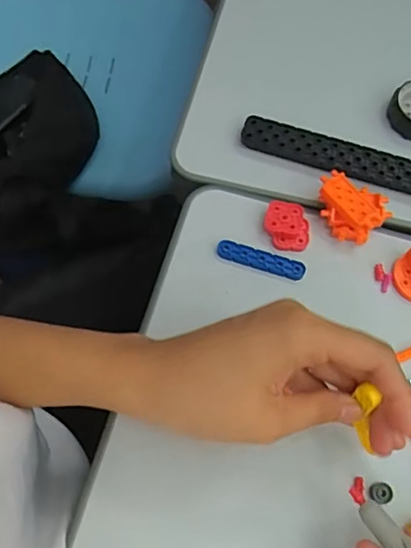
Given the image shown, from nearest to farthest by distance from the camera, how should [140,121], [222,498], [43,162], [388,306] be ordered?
1. [222,498]
2. [388,306]
3. [43,162]
4. [140,121]

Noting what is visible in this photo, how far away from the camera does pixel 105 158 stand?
2.625ft

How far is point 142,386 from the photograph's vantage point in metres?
0.267

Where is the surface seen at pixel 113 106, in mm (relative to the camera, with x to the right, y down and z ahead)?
(-140, -253, 829)

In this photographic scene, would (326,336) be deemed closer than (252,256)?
Yes

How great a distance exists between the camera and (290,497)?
31.0 centimetres

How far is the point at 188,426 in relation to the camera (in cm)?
26.6

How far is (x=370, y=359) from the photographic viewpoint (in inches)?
10.14

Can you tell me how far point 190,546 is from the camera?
300 millimetres

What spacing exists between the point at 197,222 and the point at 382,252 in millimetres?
133

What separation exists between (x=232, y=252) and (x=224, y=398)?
13.7cm

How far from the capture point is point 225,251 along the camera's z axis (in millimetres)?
372

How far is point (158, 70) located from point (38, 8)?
23.7 centimetres

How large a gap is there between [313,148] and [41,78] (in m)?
0.490

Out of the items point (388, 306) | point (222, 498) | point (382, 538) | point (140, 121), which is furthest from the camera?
point (140, 121)

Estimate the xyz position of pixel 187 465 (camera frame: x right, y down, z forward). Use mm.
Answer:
(-11, 114, 318)

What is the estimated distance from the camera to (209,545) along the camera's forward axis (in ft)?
0.988

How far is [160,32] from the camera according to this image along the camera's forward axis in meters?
0.837

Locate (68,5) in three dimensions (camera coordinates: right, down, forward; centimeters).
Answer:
(-21.6, -42.4, 87.3)

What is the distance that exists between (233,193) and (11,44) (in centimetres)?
68.9

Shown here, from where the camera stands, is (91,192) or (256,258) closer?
(256,258)

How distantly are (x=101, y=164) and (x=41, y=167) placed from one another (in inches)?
4.25

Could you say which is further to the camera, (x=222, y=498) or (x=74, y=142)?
(x=74, y=142)
